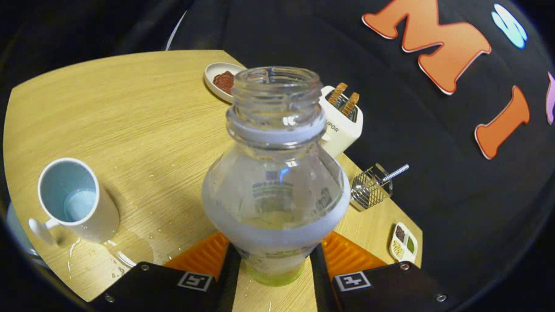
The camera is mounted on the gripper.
Q: So how far away from us is the small seasoning tray in this picture (cm)? Tell me briefly. (Use n/a if it's out of view.)
A: I'd estimate 42.1cm.
Q: Tell me which of the spot at (428, 101) and the spot at (216, 19) is more distant from the lens. Tell me briefly.
A: the spot at (216, 19)
Q: Locate a wooden table and estimate the distance from the camera (cm). (Use n/a if it's out of view.)
A: (125, 106), 29.6cm
